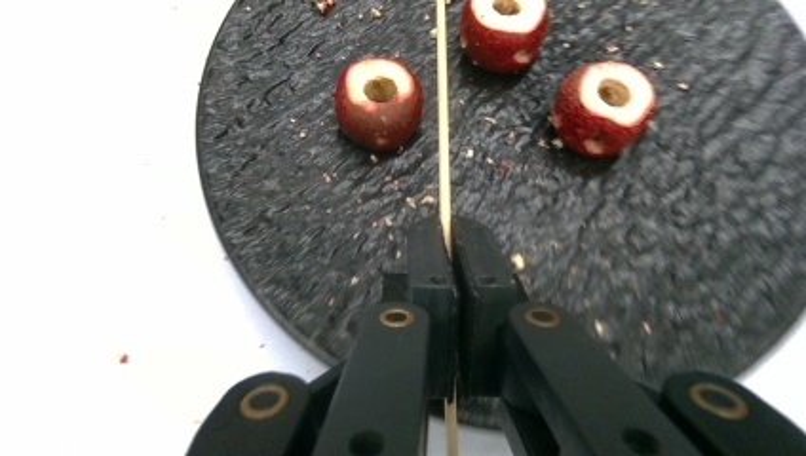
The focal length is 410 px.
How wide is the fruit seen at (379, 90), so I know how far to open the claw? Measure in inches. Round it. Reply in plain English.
A grasp on the fruit seen at (379, 90) requires a jaw opening of about 1 inch.
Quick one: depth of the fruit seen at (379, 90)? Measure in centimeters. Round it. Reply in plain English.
In this image, the depth of the fruit seen at (379, 90) is roughly 14 centimeters.
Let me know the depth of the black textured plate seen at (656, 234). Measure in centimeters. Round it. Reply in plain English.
The black textured plate seen at (656, 234) has a depth from the camera of 13 centimeters.
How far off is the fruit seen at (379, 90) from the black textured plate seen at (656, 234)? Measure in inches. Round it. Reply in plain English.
The black textured plate seen at (656, 234) and the fruit seen at (379, 90) are 4 inches apart.
